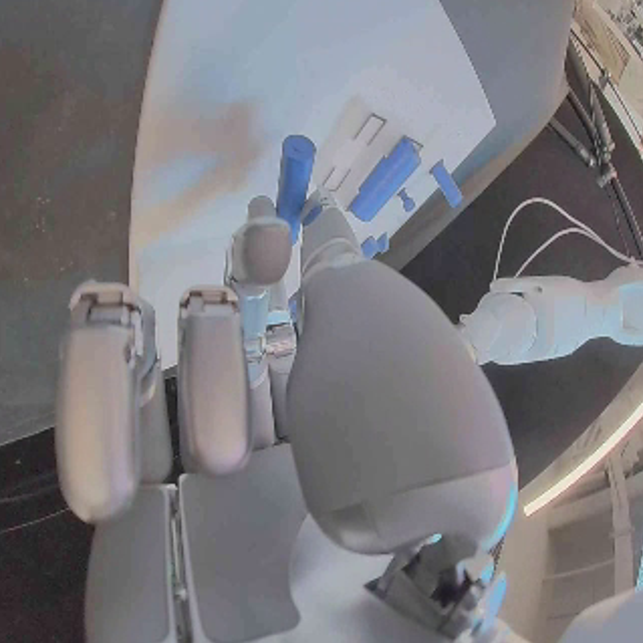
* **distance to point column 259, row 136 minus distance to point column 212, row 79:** 3.9 centimetres.
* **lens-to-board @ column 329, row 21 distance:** 8.7 centimetres.
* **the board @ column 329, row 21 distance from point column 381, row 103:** 7.4 centimetres.
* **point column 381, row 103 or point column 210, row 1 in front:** Point column 210, row 1.
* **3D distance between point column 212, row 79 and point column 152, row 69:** 2.5 centimetres.
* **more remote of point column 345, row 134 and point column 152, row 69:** Point column 345, row 134.
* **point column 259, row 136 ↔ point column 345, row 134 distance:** 5.5 centimetres.
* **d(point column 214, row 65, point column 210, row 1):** 2.2 centimetres.
